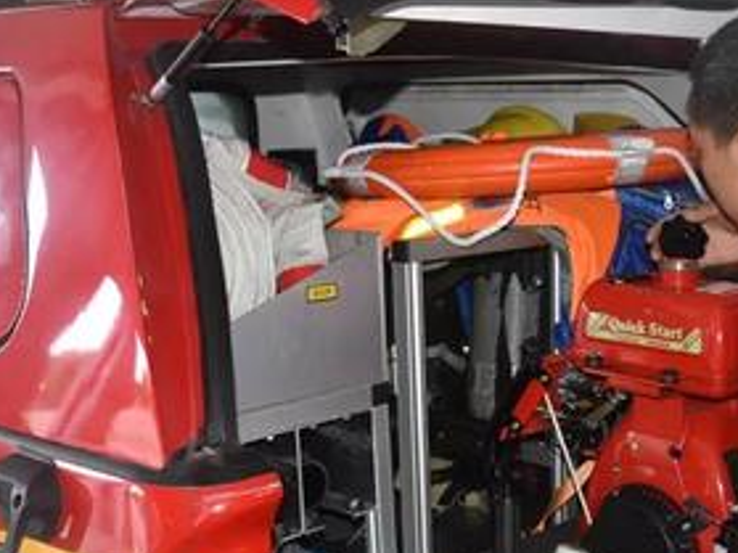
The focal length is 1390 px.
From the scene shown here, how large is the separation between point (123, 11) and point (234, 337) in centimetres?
49

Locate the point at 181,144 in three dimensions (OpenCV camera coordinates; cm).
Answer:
(-24, -17, 184)

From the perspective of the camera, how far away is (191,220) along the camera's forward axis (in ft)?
5.93

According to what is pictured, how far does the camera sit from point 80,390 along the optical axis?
1821mm

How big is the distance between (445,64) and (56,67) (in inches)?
47.1

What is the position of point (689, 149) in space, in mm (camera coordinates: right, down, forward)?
(614, -245, 2630)

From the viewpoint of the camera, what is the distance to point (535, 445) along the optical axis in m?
2.76

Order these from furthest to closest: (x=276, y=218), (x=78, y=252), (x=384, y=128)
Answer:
(x=384, y=128) → (x=276, y=218) → (x=78, y=252)

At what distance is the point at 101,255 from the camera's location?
1802 mm

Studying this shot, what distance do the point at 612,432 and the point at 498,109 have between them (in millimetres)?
1036

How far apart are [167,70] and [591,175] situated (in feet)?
2.92

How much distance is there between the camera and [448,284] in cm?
277

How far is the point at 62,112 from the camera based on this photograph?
1889mm

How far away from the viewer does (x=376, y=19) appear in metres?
1.69

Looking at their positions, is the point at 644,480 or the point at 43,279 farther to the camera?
the point at 644,480

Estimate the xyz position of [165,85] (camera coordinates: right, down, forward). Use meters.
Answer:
(-0.26, -0.24, 1.84)

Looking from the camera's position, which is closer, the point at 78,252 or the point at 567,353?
the point at 78,252

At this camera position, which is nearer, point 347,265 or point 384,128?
point 347,265

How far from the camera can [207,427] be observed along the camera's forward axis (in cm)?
176

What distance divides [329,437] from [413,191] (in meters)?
0.44

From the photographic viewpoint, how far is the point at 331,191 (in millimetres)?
2504

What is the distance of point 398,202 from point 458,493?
0.78 meters

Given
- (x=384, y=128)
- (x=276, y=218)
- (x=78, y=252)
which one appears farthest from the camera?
(x=384, y=128)
